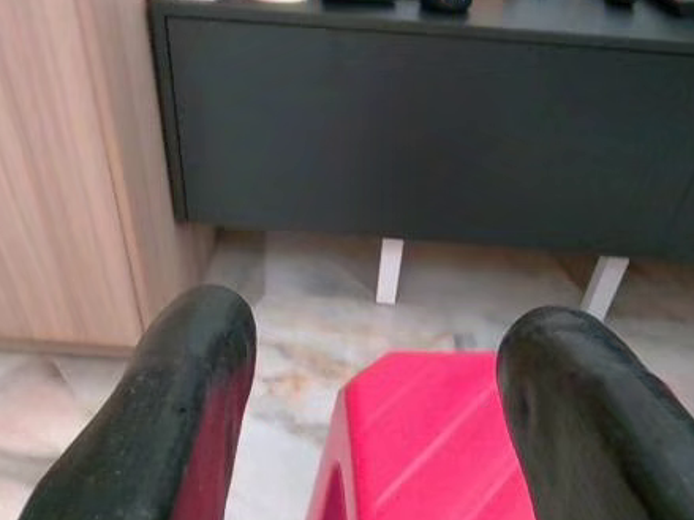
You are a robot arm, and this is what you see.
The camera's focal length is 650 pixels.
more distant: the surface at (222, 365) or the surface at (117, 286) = surface at (117, 286)
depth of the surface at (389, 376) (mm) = 484
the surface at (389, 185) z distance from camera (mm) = 970
